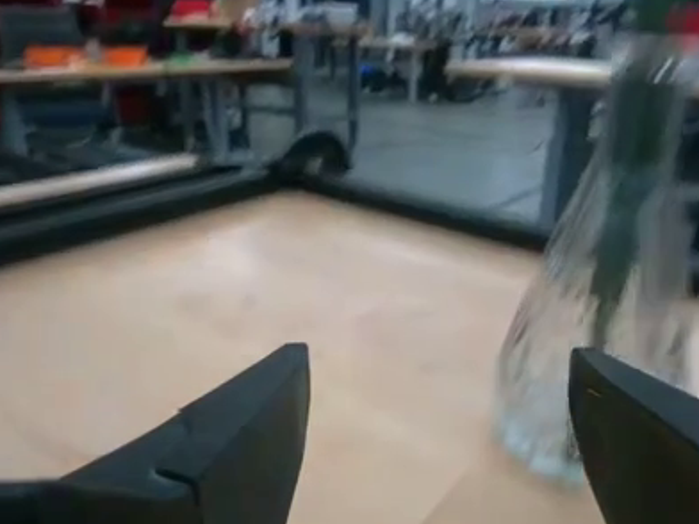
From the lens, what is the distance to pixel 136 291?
0.336 metres

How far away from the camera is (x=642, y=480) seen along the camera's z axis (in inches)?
3.01

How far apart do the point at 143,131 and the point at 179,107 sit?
345mm

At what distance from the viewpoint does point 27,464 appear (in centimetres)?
20.6

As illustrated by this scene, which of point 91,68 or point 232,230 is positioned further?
point 91,68

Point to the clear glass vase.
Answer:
[598, 298]

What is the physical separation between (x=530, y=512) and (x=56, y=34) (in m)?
3.987

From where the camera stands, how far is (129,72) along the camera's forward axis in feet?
8.848

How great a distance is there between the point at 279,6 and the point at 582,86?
2.179m

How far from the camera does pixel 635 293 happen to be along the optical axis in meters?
0.178

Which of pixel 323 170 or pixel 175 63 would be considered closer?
pixel 323 170

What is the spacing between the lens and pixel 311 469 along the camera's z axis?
0.665 ft

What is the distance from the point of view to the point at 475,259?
38.9cm

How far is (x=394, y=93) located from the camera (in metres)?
5.792

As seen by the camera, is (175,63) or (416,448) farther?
(175,63)

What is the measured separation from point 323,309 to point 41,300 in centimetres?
15.4

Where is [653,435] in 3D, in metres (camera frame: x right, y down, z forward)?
(0.041, 0.023, 0.074)

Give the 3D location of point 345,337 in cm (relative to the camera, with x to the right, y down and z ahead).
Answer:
(-0.1, 3.8, 28.8)
